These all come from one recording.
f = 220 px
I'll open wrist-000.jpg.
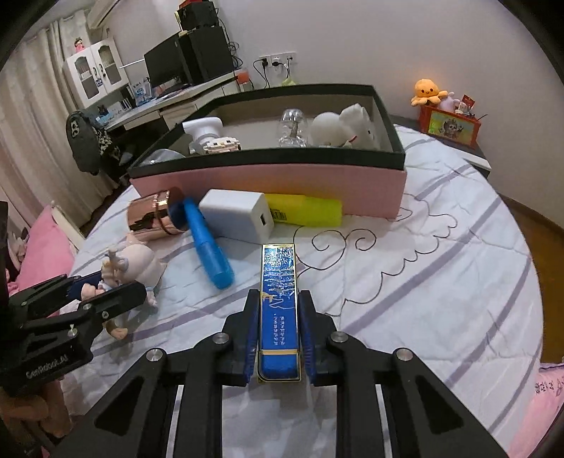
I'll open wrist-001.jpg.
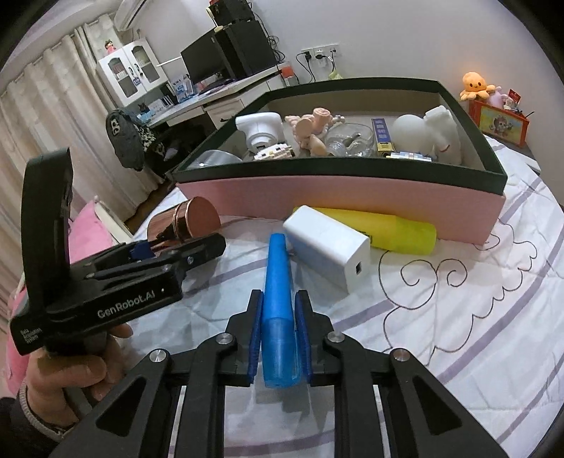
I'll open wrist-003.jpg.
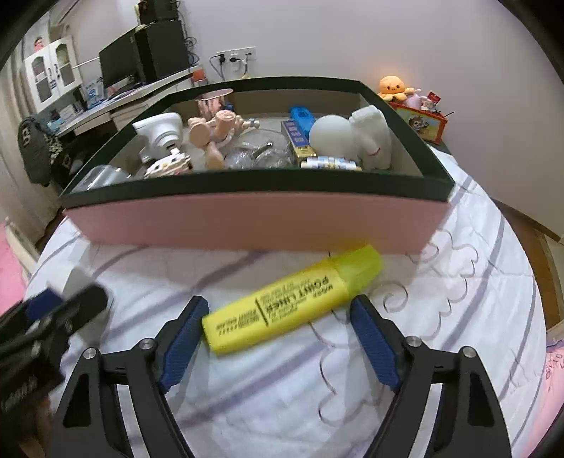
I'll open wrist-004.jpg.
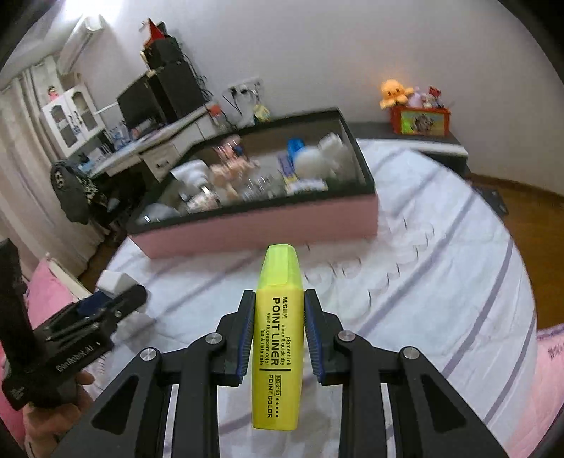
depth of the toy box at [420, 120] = 33 inches
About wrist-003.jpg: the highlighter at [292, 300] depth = 4 inches
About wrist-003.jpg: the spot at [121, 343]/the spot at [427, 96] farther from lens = the spot at [427, 96]
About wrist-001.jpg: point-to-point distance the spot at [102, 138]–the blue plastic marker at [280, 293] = 102 inches
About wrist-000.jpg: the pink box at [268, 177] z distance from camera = 7 inches
